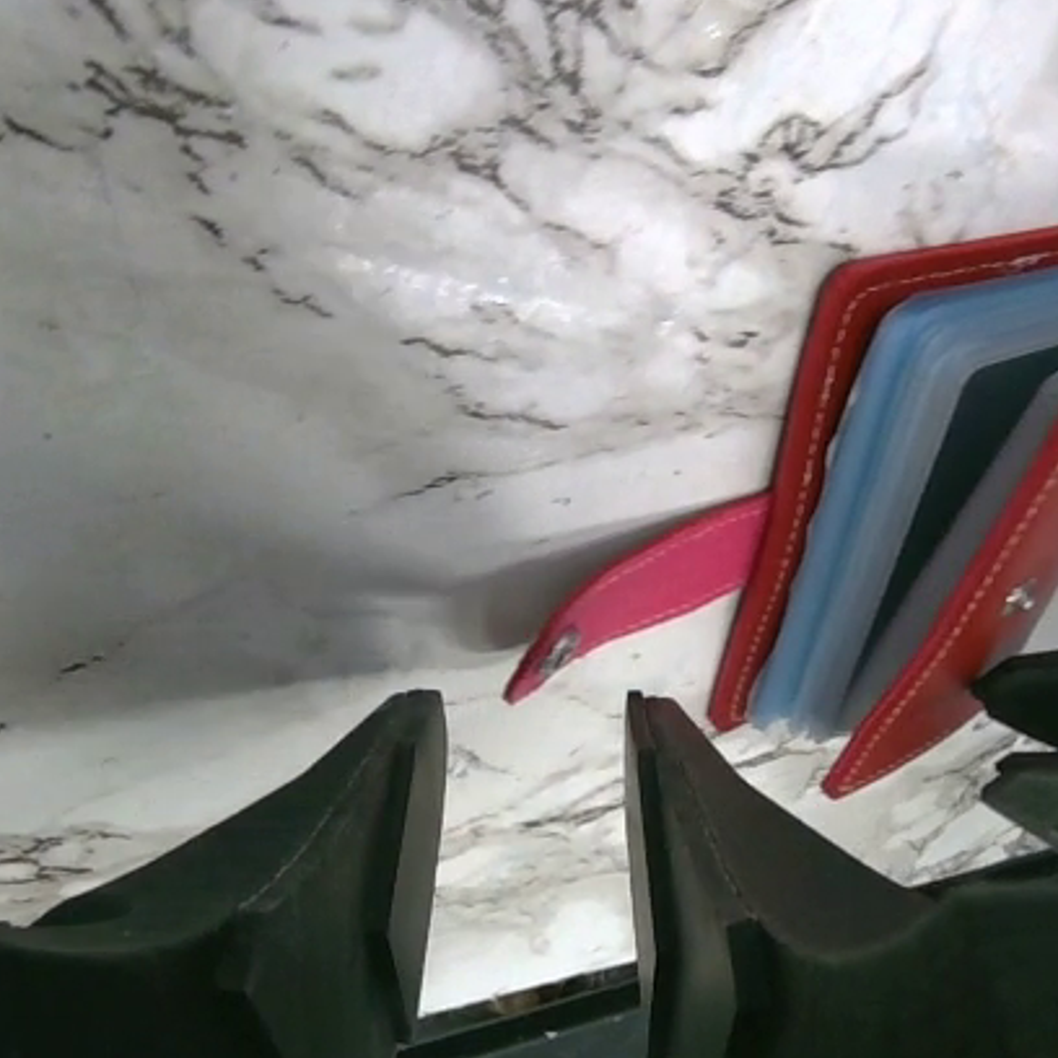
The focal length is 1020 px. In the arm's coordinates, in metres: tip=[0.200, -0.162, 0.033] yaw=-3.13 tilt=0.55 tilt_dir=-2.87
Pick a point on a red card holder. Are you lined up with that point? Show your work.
Red card holder: pixel (745, 543)
Where the gripper would land: (469, 629)
Offset right in the image ≈ 0.052 m
Offset up in the image ≈ -0.002 m
Image right, in the arm's axes = (cos(yaw), sin(yaw)) = (cos(-3.13), sin(-3.13)) = (-1.000, -0.012)
Image up, in the arm's axes = (-sin(yaw), cos(yaw)) = (0.012, -1.000)
Move = offset right × image right + offset up × image up = 0.052 × (-1.000, -0.012) + (-0.002) × (0.012, -1.000) = (-0.052, 0.001) m
Goal = tip + move = (0.200, -0.162) + (-0.052, 0.001) = (0.148, -0.161) m
Distance to move = √((-0.052)² + 0.001²) = 0.052 m
Lined up (within 0.02 m)? 0.052 ≥ 0.02, so no
